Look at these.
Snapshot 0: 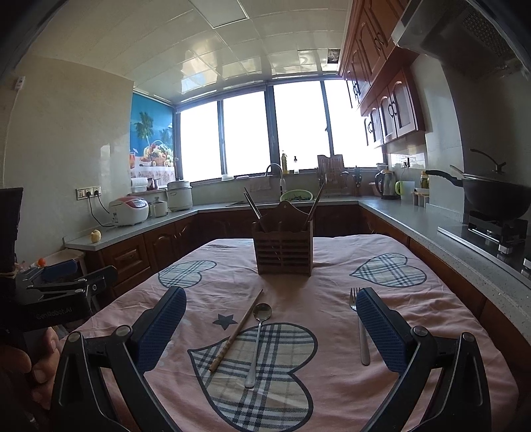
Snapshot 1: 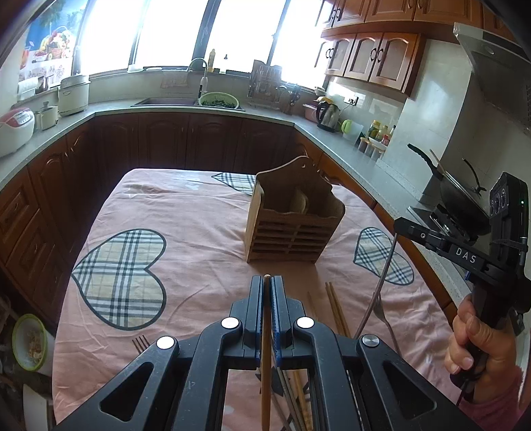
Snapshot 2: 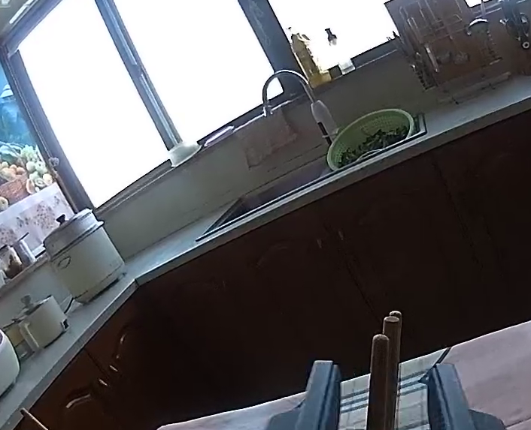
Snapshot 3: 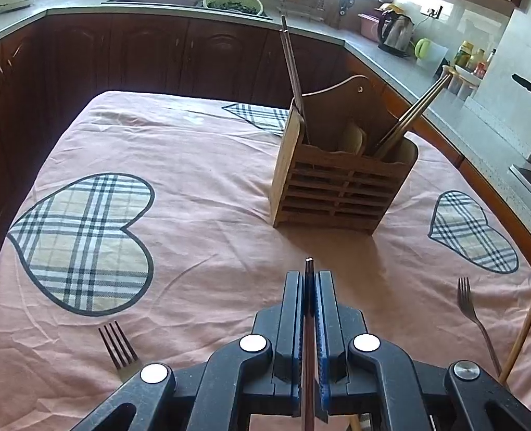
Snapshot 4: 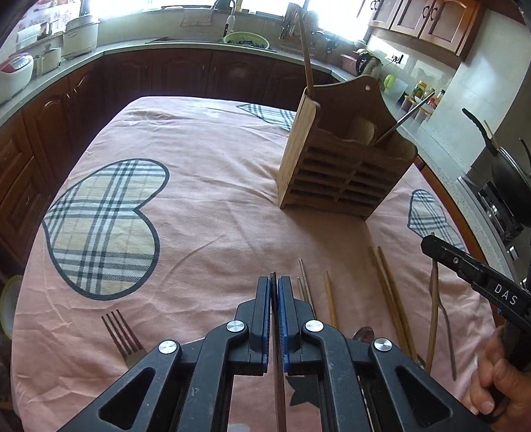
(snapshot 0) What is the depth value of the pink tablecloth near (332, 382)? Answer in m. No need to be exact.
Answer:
~0.2 m
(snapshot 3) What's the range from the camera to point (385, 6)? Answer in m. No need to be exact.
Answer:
~1.5 m
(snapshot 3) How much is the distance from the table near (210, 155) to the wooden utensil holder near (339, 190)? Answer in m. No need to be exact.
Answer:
~0.2 m
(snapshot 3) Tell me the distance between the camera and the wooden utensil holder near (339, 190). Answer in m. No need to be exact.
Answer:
~0.4 m
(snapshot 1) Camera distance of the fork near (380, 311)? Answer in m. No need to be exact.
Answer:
~0.3 m
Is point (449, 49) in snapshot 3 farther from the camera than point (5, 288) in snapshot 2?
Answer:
no
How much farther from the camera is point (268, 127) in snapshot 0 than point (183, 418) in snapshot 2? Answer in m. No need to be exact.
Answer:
0.8 m
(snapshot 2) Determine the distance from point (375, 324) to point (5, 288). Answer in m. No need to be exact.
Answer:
~1.5 m
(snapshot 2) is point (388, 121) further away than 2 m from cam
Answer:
no
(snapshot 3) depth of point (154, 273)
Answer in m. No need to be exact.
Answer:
~0.3 m
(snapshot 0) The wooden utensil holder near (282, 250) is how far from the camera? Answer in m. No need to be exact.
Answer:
~0.5 m
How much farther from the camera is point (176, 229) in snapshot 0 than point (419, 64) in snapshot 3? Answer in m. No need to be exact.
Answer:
0.3 m
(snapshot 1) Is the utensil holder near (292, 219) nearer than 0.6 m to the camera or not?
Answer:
yes
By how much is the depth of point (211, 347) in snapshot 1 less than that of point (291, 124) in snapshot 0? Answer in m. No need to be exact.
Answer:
2.1 m
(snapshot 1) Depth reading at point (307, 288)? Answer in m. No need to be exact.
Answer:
~0.4 m
